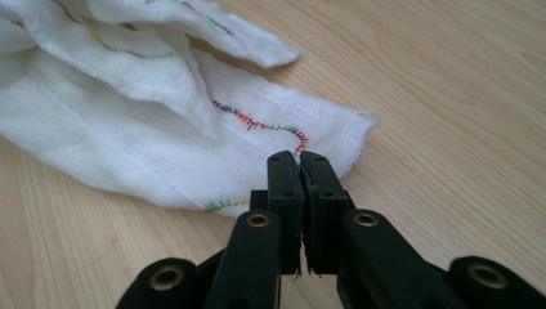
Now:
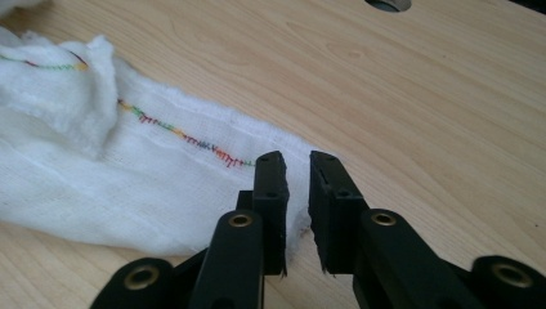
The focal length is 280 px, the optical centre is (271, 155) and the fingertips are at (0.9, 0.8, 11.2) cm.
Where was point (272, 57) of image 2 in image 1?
[507, 99]
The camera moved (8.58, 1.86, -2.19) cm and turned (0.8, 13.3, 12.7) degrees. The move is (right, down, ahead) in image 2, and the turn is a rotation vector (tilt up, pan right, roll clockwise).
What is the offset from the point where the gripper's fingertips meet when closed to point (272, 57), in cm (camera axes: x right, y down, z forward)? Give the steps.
Same point in image 1: (507, 99)
Lens distortion: small
Without the rotation = (507, 99) rotated by (-0.8, -13.3, -12.7) degrees = (398, 74)
Shift in x = 398 - 272 = 126 px
Pixels from centre = 398 - 271 = 127 px
Depth = (focal length * move right - pixels from centre * move ahead) / shift = (280 * 8.58 - 127 * (-2.19)) / 126 = (2402.4 - (-278.13)) / 126 = 2680.53 / 126 = 21.3 cm
Right of the camera = (x - centre x) * depth / focal length = (272 - 271) * 21.3 / 280 = 0.1 cm
Down from the camera = (y - centre y) * depth / focal length = (57 - 155) * 21.3 / 280 = -7.5 cm
From the fingertips = (right, down, depth) - fingertips = (0.1, -7.5, 21.3) - (0.9, 0.8, 11.2) = (-0.8, -8.3, 10.1) cm
Between the fingers? no
